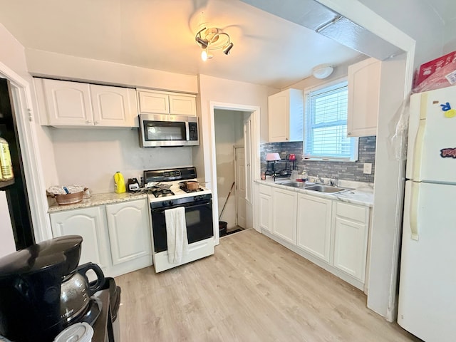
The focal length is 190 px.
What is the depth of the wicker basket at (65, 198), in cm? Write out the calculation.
Opposite edges: (47, 194), (84, 192)
Actual span ≈ 39.0 cm
Span in the image = √((84 − 47)² + (194 − 192)²) = 37 px
Distance from the camera = focal length × actual span ÷ span in the image = 190 × 39.0 ÷ 37 = 200.3 cm
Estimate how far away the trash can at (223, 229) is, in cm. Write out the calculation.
Opposite edges: (221, 220), (221, 237)
Actual span ≈ 31.1 cm
Span in the image = 237 − 220 = 17 px
Distance from the camera = focal length × actual span ÷ span in the image = 190 × 31.1 ÷ 17 = 347.6 cm
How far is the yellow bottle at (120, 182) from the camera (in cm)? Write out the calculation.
Opposite edges: (118, 171), (121, 193)
Actual span ≈ 28.9 cm
Span in the image = √((121 − 118)² + (193 − 171)²) = 22 px
Distance from the camera = focal length × actual span ÷ span in the image = 190 × 28.9 ÷ 22 = 249.6 cm
